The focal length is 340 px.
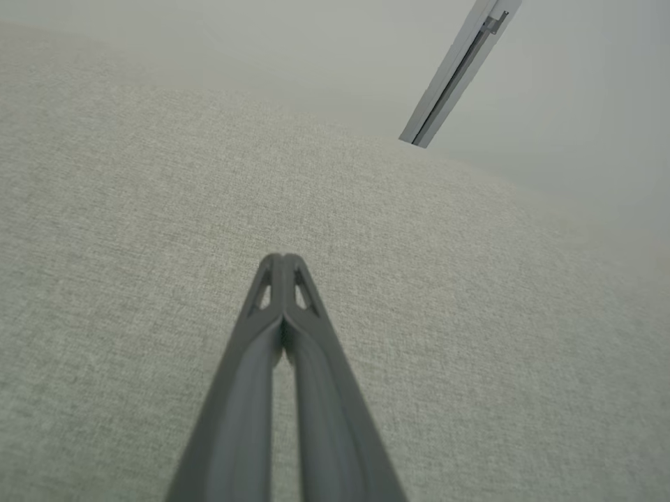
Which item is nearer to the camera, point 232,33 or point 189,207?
point 189,207

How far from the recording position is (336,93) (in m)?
0.63

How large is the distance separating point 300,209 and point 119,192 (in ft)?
0.36

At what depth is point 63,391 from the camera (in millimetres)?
115

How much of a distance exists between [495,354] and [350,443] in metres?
0.17

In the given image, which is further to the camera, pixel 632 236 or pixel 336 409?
pixel 632 236

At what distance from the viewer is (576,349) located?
0.766ft

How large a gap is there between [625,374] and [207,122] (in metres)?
0.34

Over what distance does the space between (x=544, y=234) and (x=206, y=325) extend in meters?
0.31

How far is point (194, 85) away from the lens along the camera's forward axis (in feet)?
1.02

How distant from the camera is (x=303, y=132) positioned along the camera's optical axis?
315 mm

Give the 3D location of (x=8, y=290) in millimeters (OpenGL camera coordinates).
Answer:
(-136, -17, -127)

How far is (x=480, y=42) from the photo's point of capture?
0.59 metres

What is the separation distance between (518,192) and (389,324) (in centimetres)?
28.5

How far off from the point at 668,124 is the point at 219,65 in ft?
2.72

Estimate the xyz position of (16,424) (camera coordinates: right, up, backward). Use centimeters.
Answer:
(-10.9, -6.0, -10.4)

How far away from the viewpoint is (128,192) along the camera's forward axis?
18.3 centimetres

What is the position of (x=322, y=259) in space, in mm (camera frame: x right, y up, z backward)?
(-7, -5, -202)

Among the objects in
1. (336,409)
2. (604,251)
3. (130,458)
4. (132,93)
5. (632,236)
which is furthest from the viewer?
(632,236)

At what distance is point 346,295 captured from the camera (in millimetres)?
191

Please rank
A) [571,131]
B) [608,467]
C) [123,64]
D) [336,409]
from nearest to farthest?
[336,409] → [608,467] → [123,64] → [571,131]

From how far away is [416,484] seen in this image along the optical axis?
0.475 feet

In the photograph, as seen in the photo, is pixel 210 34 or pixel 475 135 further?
pixel 475 135
